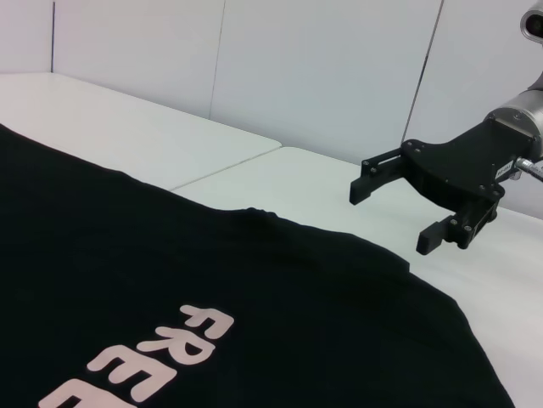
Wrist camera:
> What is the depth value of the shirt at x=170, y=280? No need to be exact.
0.44 m.
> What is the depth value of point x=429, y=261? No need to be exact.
0.58 m.
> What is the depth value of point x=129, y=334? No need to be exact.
0.37 m.
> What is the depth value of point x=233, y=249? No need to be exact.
0.51 m.
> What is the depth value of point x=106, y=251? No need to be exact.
0.47 m.
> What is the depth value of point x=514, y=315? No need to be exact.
0.49 m.
